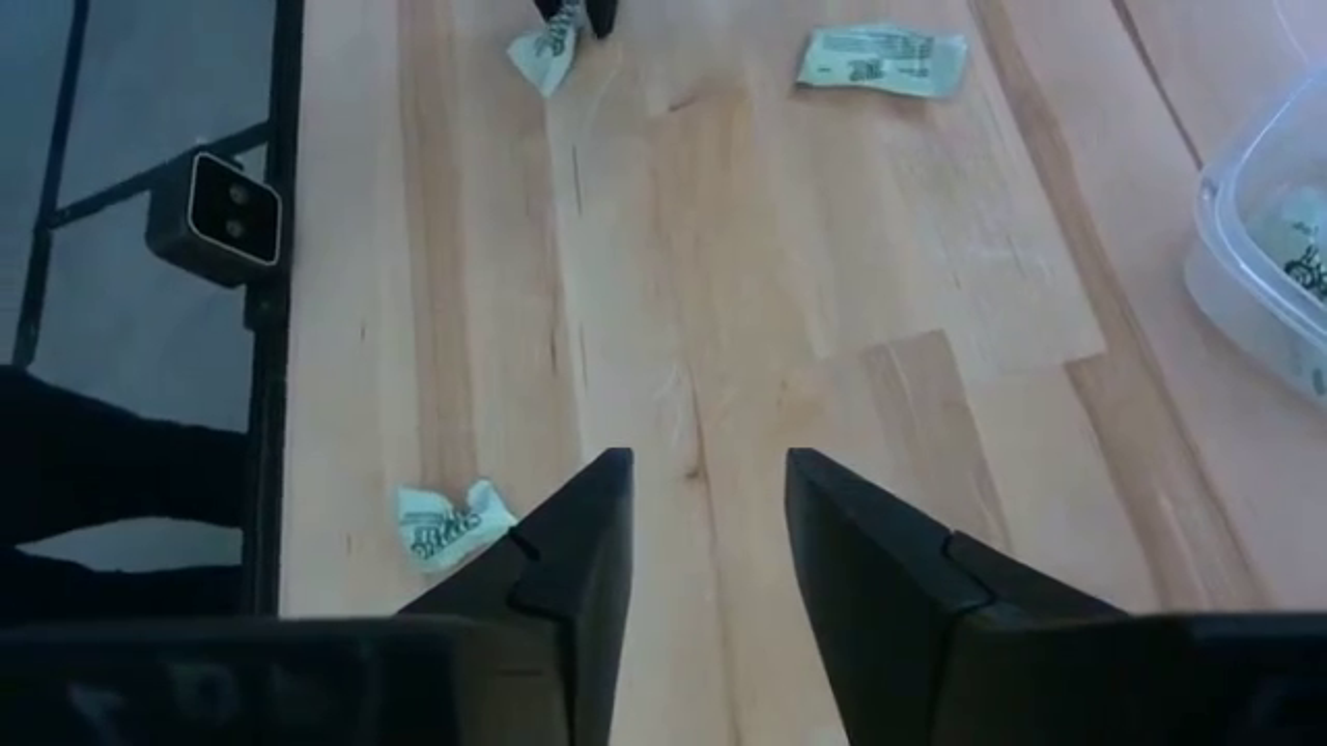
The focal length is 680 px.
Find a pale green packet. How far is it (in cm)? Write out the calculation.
Pixel: (900, 61)
Edge pixels: (807, 51), (964, 67)
Span in pixels = sqrt((964 - 807)^2 + (67 - 51)^2) = 158 px
Actual span: about 5.9 cm
Distance = focal length * actual span / span in pixels = 680 * 5.9 / 158 = 25.4 cm
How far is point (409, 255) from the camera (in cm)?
30.6
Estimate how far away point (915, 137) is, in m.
0.246
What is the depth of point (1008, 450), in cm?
20.8
